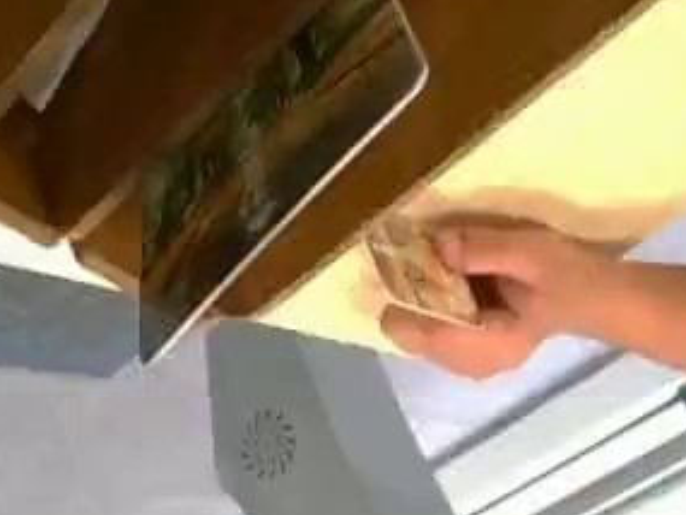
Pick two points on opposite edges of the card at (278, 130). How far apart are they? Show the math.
True size ≈ 5.4 cm
Opposite edges: (140, 274), (401, 4)
Size in pixels = √((401 - 140)² + (274 - 4)²) = 376 px
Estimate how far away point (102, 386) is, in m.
2.251
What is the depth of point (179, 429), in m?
2.590
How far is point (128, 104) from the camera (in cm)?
17.1
